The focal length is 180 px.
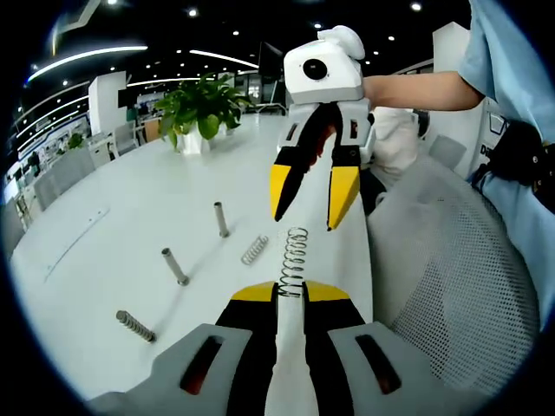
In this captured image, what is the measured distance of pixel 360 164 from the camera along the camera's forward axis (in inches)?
5.25

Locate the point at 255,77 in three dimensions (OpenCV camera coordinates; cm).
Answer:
(-94.3, -389.1, 473.7)

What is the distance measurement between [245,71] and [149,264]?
6.59 metres

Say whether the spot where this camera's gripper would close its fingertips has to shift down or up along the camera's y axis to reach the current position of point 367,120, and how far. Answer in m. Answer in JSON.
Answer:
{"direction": "up", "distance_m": 0.134}

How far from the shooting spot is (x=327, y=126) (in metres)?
0.19

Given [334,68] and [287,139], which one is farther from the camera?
[287,139]

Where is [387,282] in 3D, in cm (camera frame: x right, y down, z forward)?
(13.7, 10.9, 20.3)

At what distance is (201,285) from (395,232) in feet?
0.90

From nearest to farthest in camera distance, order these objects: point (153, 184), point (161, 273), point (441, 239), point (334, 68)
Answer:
point (334, 68) < point (441, 239) < point (161, 273) < point (153, 184)

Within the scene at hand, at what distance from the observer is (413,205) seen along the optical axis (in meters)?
0.22

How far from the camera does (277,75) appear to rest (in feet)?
5.17

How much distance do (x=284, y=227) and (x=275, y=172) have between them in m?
0.15

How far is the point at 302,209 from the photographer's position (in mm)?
339

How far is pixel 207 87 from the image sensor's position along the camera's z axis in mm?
486

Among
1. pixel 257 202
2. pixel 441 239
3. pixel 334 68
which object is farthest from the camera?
pixel 257 202

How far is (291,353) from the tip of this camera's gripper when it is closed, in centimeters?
8.8

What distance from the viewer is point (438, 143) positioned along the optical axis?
31.83 inches

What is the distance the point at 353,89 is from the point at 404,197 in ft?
0.60

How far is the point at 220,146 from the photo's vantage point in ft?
2.29

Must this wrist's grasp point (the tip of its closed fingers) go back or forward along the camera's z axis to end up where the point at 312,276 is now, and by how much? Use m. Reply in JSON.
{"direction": "forward", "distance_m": 0.099}

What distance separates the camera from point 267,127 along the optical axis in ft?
3.48

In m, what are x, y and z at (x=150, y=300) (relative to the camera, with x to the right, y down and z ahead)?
(-0.168, 0.122, 0.157)

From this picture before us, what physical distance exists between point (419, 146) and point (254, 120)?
118.3 centimetres

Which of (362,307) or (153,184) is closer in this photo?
(362,307)

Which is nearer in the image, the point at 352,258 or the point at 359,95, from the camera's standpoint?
the point at 359,95

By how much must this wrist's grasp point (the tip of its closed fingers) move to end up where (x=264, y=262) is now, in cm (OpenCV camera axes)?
(-3.1, 2.1, 11.7)
